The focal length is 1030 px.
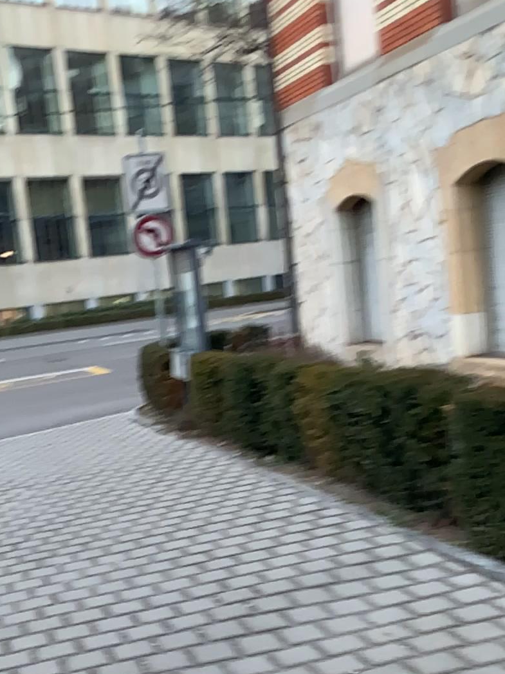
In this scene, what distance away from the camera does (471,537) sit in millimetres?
4881

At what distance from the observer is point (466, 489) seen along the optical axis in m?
4.76

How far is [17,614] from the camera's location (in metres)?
4.73

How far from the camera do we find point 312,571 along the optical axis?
4931 millimetres

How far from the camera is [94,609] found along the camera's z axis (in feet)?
15.4

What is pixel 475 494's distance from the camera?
4.72 metres

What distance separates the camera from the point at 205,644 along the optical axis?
414 cm
